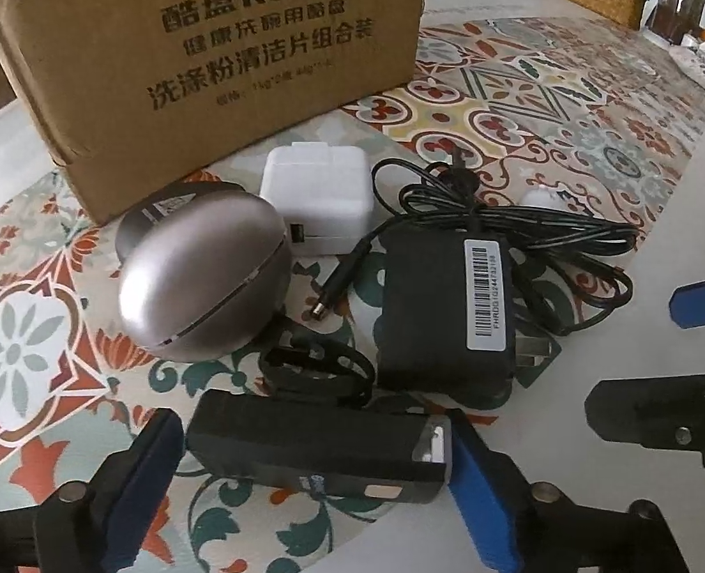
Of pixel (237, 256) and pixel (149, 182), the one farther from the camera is pixel (149, 182).
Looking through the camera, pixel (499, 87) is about 260 mm away.
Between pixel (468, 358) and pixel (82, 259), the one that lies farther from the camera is pixel (82, 259).
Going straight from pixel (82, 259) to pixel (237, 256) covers 108 mm.
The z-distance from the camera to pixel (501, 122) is 228 mm.
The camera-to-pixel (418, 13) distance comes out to 203 mm.
